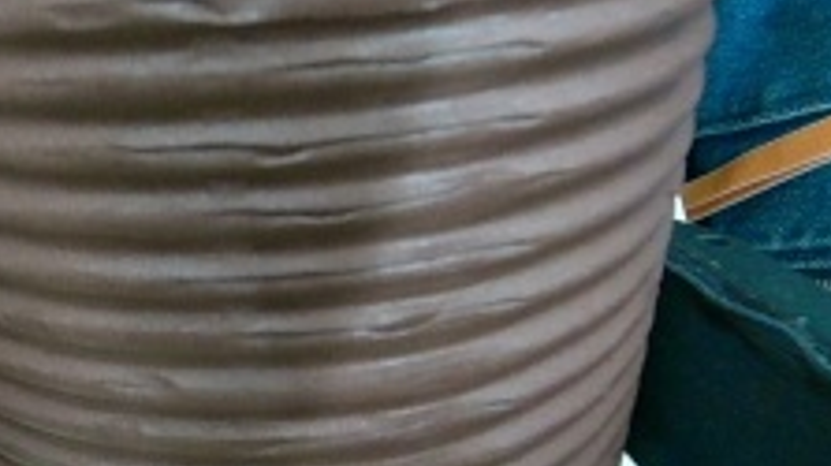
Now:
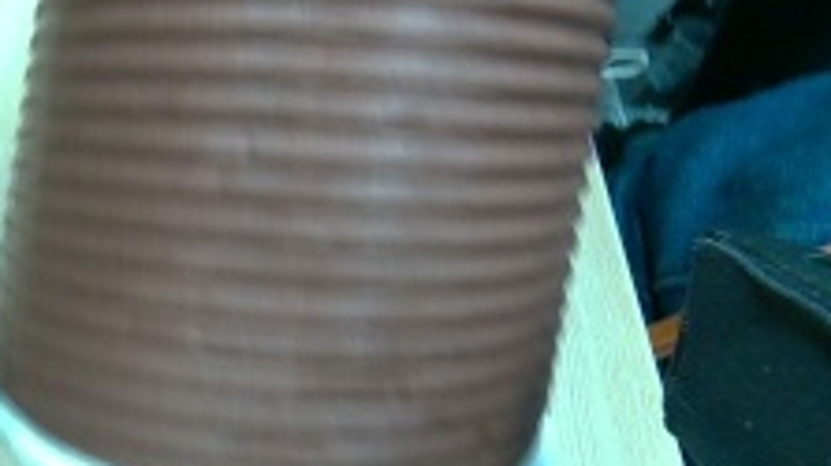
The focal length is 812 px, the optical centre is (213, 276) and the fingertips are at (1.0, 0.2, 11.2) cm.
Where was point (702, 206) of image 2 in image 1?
[747, 42]
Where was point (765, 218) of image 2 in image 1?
[825, 54]
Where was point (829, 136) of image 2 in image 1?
out of view
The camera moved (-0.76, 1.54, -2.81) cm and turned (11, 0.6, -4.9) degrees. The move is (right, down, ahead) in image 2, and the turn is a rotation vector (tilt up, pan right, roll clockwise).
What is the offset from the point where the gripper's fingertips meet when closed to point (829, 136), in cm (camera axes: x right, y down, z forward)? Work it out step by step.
In image 1: out of view, so can't triangulate
Depth: about 26.8 cm
Right of the camera: about 20.6 cm
Down from the camera: about -4.7 cm
Offset = (right, down, depth) - fingertips = (20.6, -4.7, 26.8) - (1.0, 0.2, 11.2) = (19.6, -4.9, 15.6) cm
Is that point where the fingertips would close? no
